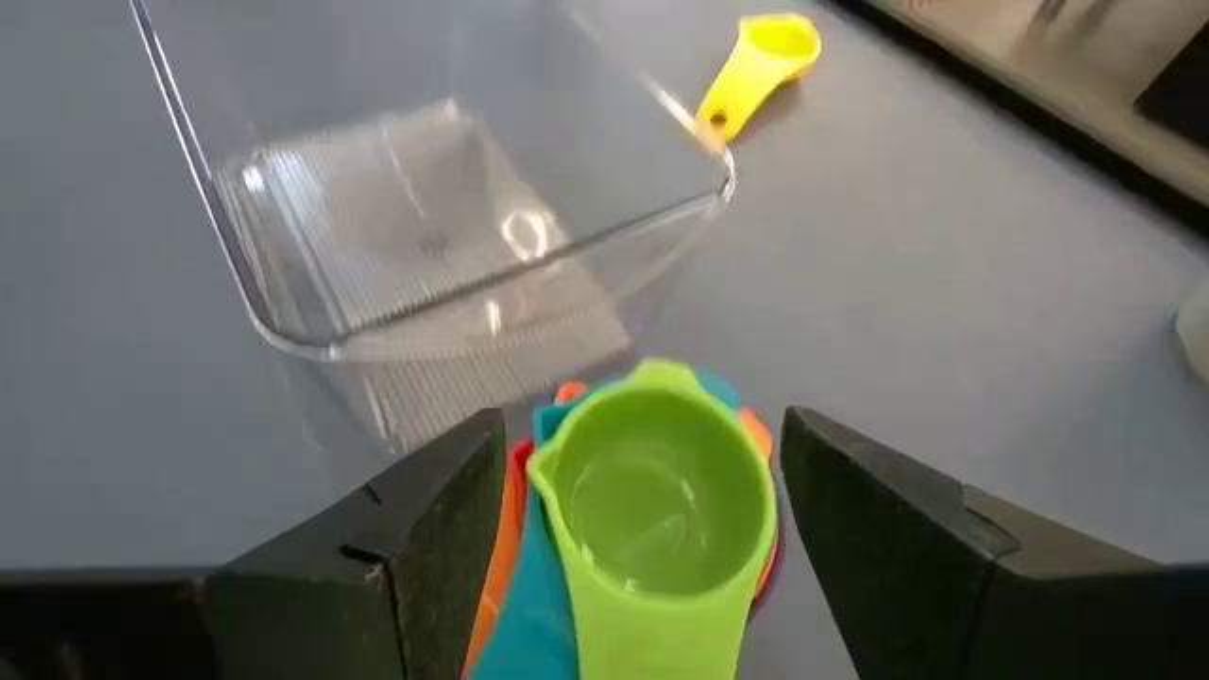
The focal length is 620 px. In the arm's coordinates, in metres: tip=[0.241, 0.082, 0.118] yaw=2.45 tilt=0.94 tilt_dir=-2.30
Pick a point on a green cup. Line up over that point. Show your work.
Green cup: pixel (652, 501)
Going straight down, the gripper lands at: (624, 567)
Error right in the picture ≈ 0.010 m
Error up in the picture ≈ 0.020 m
Picture right, in the arm's axes = (cos(yaw), sin(yaw)) = (cos(2.45), sin(2.45)) = (-0.770, 0.638)
Picture up, in the arm's axes = (-sin(yaw), cos(yaw)) = (-0.638, -0.770)
Move = error right × picture right + error up × picture up = 0.010 × (-0.770, 0.638) + 0.020 × (-0.638, -0.770) = (-0.020, -0.009) m
New position = tip + move = (0.241, 0.082) + (-0.020, -0.009) = (0.221, 0.073) m
Length of the move = √((-0.020)² + (-0.009)²) = 0.022 m
Lined up before the move (within 0.02 m)? 0.022 ≥ 0.02, so no
